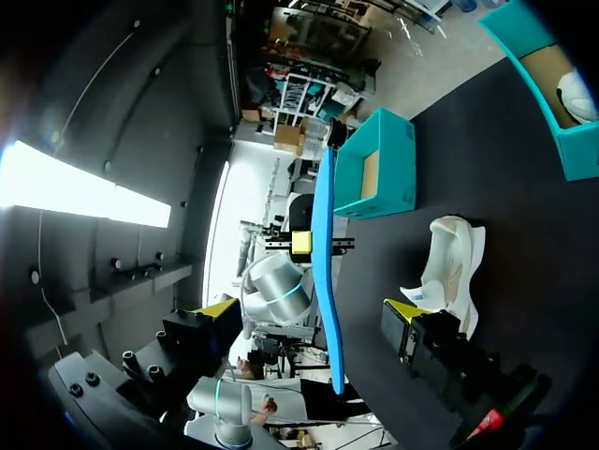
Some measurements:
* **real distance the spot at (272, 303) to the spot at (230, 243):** 4.541 m.
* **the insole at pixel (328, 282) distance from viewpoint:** 0.162 m.
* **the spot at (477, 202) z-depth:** 0.297 m.
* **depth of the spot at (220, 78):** 2.650 m.
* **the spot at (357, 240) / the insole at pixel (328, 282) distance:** 0.683 m.
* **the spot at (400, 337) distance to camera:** 0.081 m.
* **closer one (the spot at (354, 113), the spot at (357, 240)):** The spot at (357, 240).
